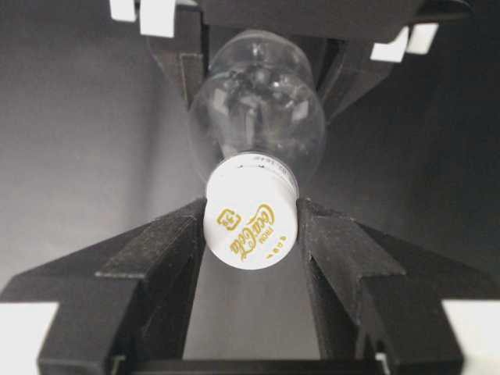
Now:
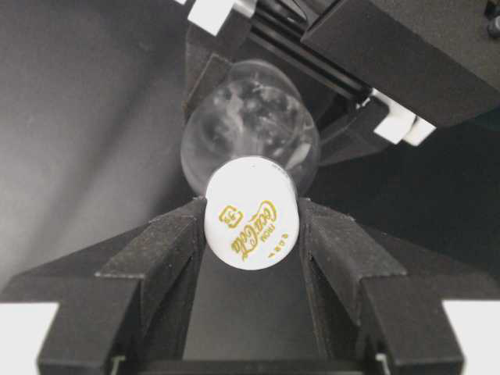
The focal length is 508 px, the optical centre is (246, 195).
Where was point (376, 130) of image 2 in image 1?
[372, 57]
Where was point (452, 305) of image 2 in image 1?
on the gripper
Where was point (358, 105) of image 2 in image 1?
[346, 41]
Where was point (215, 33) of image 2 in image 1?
[171, 35]
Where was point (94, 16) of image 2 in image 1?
[92, 55]
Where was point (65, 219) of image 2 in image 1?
hidden
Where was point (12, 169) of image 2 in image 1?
[84, 216]
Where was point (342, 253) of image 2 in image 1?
on the gripper
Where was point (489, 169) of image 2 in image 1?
out of view
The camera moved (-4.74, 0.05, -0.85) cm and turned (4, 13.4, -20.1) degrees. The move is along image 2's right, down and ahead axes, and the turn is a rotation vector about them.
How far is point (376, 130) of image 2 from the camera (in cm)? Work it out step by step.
Match in image 1: (372, 57)
Lens distortion: small
Without the rotation = (372, 57) rotated by (-4, -13.4, 20.1) degrees = (283, 127)
Disparity in x = 283 − 376 = -93 px
Pixels from centre = 283 − 246 = 37 px
Depth = (focal length × move right − pixels from centre × move ahead) ÷ disparity = (508 × (-4.74) − 37 × (-0.85)) ÷ (-93) = (-2407.92 − (-31.45)) ÷ (-93) = -2376.47 ÷ (-93) = 25.6 cm
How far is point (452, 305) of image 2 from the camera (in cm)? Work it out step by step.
Match in image 1: it moves with the camera, so can't triangulate
Estimated depth ≈ 7.9 cm
